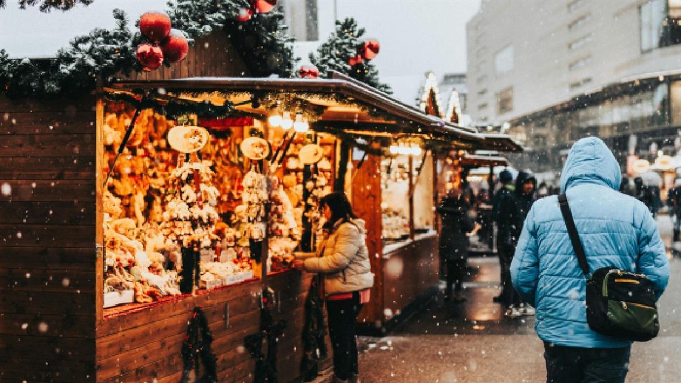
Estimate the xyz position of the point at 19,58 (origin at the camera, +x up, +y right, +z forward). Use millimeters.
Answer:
(913, -2201, 5039)

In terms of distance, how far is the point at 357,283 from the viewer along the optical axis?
24.7ft

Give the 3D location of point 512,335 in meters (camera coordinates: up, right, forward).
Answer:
(-2.11, 2.51, 10.78)

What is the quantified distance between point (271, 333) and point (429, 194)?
10.7 meters

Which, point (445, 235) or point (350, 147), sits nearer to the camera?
point (350, 147)

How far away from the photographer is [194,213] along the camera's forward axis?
246 inches

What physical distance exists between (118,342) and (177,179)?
165cm

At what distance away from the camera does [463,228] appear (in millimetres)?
13656

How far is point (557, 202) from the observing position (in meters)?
4.49

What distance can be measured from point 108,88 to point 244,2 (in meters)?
2.51

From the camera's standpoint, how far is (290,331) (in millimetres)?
8016

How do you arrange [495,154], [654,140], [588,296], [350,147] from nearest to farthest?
[588,296] < [350,147] < [495,154] < [654,140]

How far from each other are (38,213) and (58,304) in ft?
2.17

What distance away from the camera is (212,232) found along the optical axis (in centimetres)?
650

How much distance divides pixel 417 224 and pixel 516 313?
5015 mm

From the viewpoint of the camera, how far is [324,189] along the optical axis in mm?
9469

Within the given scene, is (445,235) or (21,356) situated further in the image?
(445,235)

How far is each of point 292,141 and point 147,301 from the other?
3.47 meters

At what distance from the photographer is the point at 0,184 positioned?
206 inches

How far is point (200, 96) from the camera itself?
6.05m

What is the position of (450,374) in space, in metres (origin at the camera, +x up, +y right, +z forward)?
(-2.11, 1.27, 8.48)

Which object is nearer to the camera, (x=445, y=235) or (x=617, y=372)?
(x=617, y=372)

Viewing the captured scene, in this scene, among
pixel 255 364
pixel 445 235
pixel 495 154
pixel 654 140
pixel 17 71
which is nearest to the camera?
pixel 17 71
